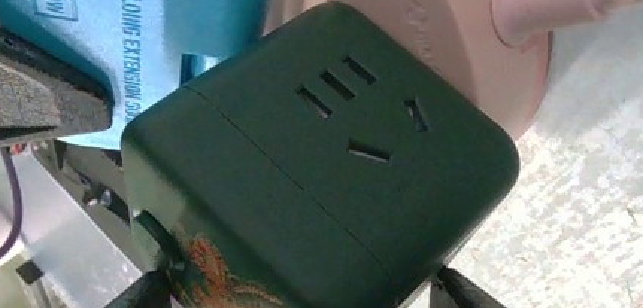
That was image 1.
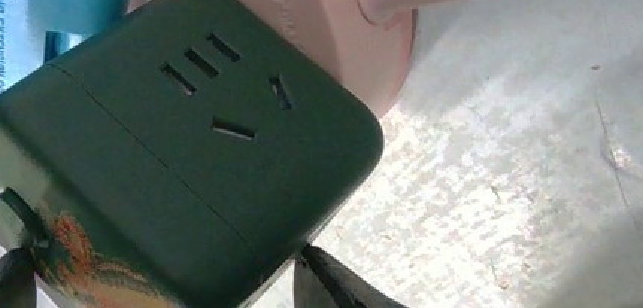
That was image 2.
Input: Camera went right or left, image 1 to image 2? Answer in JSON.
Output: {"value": "right"}
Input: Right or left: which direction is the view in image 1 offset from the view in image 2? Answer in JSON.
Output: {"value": "left"}
